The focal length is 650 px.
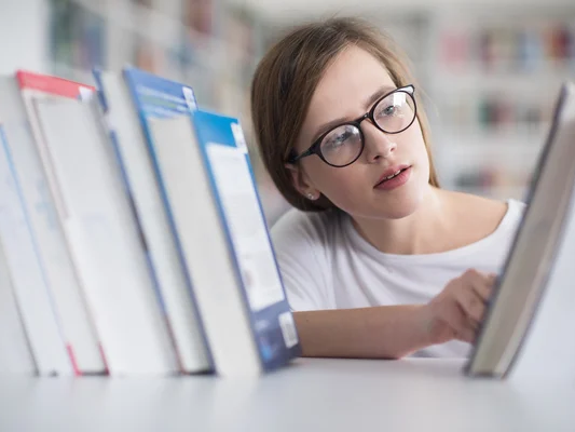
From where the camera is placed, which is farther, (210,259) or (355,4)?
(355,4)

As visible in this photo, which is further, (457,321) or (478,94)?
(478,94)

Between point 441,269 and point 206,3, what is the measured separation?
139 inches

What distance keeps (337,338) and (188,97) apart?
34 cm

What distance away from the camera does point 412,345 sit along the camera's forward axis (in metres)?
0.73

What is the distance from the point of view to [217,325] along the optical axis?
613 mm

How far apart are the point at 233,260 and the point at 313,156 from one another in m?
0.54

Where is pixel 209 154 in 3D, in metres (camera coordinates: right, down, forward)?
(-0.07, -0.06, 0.61)

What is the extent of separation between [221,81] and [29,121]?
13.3 ft

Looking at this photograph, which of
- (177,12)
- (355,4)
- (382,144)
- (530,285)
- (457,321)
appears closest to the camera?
(530,285)

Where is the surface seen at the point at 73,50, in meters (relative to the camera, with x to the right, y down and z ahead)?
(-0.95, -0.74, 2.89)

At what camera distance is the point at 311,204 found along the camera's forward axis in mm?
1370

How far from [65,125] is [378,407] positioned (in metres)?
0.40

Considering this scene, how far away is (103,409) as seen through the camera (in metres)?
0.51

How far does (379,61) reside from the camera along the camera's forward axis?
1.14 meters

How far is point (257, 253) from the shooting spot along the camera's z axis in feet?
2.21

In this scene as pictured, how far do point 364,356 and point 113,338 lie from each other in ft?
0.96

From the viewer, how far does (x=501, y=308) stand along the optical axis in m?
0.57

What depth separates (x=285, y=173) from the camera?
4.16ft

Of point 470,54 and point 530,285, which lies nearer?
point 530,285

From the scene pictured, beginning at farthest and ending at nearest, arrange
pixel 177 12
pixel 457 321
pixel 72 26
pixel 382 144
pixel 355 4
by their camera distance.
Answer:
pixel 355 4 > pixel 177 12 > pixel 72 26 > pixel 382 144 > pixel 457 321

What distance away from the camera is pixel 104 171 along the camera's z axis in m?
0.63

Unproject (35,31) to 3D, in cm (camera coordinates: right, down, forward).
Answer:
(-102, -75, 264)
